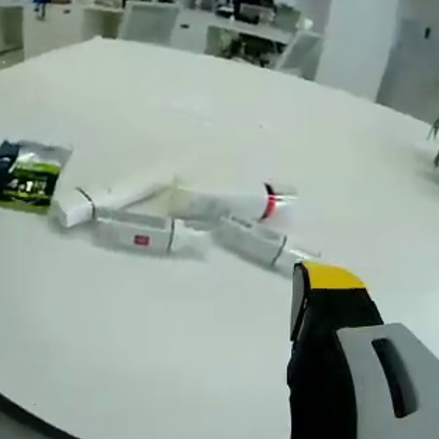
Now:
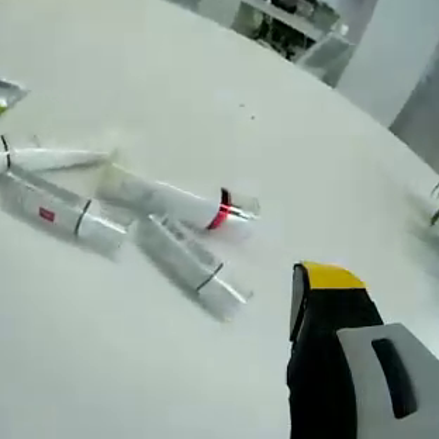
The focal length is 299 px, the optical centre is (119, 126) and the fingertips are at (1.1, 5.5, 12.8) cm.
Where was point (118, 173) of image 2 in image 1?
[185, 194]
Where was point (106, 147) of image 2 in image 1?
[165, 176]
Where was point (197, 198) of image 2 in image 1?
[249, 195]
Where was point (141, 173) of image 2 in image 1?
[201, 189]
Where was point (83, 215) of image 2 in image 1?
[173, 233]
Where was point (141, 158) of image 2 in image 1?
[194, 178]
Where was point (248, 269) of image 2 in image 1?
[304, 236]
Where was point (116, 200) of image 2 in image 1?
[187, 216]
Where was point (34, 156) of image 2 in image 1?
[113, 199]
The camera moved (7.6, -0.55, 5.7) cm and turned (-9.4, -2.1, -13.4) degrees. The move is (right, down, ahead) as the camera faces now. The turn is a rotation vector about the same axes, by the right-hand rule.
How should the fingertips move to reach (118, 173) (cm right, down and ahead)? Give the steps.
Same point in image 1: (185, 194)
Lens distortion: small
Corrected for the turn = (185, 194) rotated by (9.4, 2.1, 13.4) degrees = (183, 159)
Disparity in x = 183 − 118 = 65 px
Pixels from centre = 183 − 119 = 64 px
Depth = (focal length × move right − pixels from centre × move ahead) / disparity = (299 × 7.6 − 64 × 5.7) / 65 = (2272.4 − 364.8) / 65 = 1907.6 / 65 = 29.3 cm
Right of the camera = (x − centre x) × depth / focal length = (118 − 119) × 29.3 / 299 = -0.1 cm
Down from the camera = (y − centre y) × depth / focal length = (173 − 126) × 29.3 / 299 = 4.6 cm
Offset = (right, down, depth) − fingertips = (-0.1, 4.6, 29.3) − (1.1, 5.5, 12.8) = (-1.2, -0.9, 16.5) cm
If I closed now, would that point be between the fingertips? no
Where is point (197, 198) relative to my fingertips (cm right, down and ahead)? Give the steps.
Same point in image 1: (249, 195)
Lens distortion: too large to triangulate
Estimated depth ≈ 27.5 cm
Right of the camera ≈ 7.5 cm
Down from the camera ≈ 6.9 cm
Offset = (right, down, depth) − fingertips = (7.5, 6.9, 27.5) − (1.1, 5.5, 12.8) = (6.4, 1.4, 14.7) cm
If I closed now, would that point be between the fingertips? no
